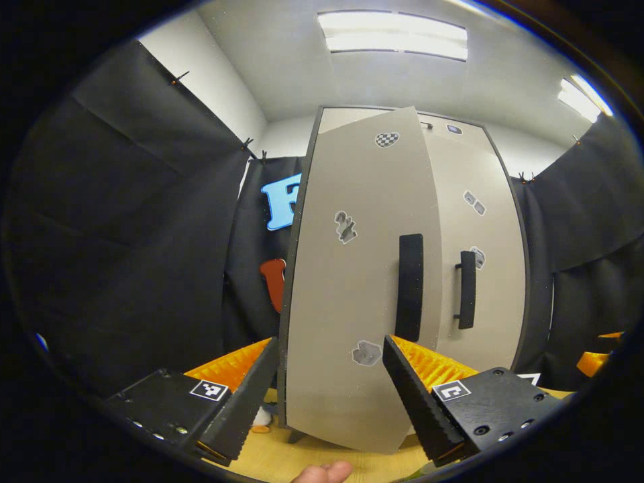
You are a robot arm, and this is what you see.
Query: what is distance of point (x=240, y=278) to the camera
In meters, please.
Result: approx. 0.982 m
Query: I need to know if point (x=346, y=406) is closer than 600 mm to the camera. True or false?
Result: true
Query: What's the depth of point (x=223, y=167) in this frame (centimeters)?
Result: approx. 88.1 cm
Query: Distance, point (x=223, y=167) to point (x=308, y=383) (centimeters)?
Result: approx. 98.5 cm
